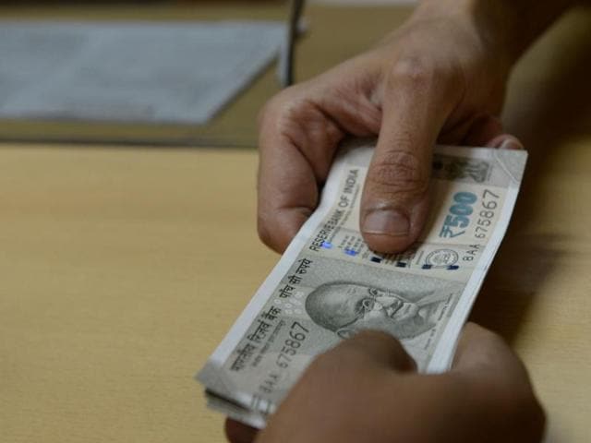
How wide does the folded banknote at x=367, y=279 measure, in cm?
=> 6.8cm
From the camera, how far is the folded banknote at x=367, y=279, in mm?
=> 473mm
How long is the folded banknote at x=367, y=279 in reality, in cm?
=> 13.5cm
